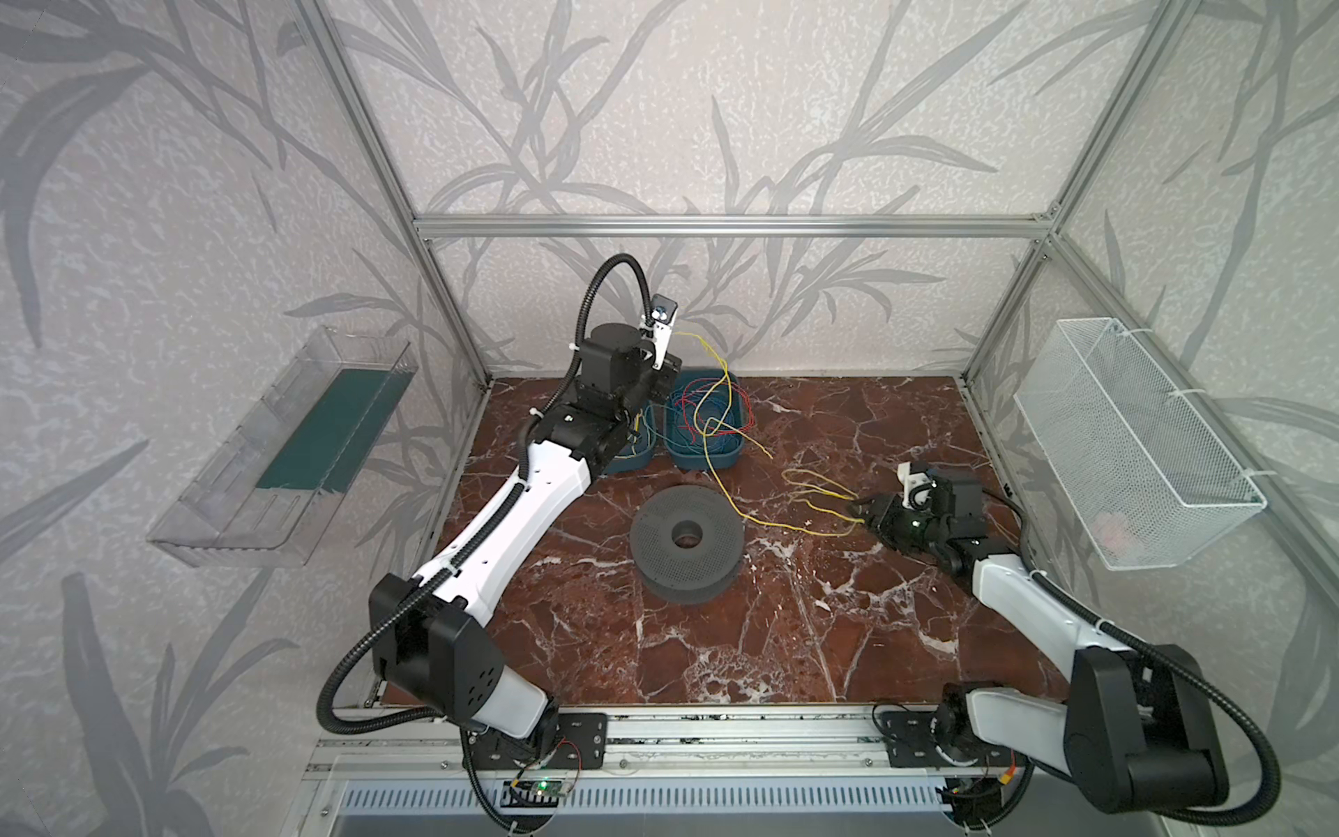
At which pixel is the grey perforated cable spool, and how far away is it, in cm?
(687, 540), 95.9 cm
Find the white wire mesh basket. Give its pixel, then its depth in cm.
(1161, 489), 62.2 cm
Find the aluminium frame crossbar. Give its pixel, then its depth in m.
(430, 226), 0.953 m
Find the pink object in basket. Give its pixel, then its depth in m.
(1121, 540), 0.731 m
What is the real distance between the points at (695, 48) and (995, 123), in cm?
50.8
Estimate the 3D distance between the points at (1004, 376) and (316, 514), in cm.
129.2
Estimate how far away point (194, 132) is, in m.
0.578
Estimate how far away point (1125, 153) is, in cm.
83.1
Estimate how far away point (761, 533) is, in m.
0.972
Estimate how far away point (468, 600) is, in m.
0.427
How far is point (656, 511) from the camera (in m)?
0.932
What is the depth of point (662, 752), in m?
0.747
